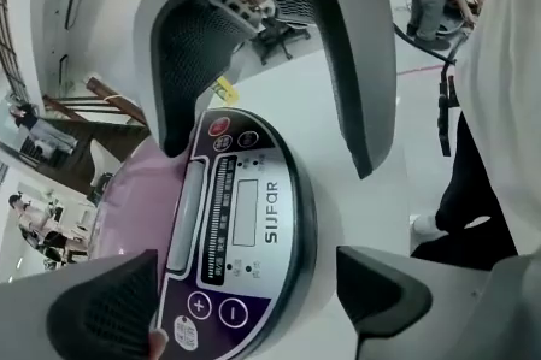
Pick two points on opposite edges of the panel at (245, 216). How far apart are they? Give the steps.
Actual span ~ 3.8 cm
Endpoints: (243, 244), (248, 180)
Span in the image = sqrt((248 - 243)**2 + (244 - 180)**2) = 64 px
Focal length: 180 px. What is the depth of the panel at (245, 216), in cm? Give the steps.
Distance from the camera = focal length * actual span / span in the image = 180 * 3.8 / 64 = 10.7 cm
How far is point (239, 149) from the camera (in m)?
0.127
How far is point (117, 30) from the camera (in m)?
2.439
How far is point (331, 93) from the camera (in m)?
0.365
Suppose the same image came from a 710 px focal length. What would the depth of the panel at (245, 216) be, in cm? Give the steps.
Distance from the camera = focal length * actual span / span in the image = 710 * 3.8 / 64 = 42.2 cm
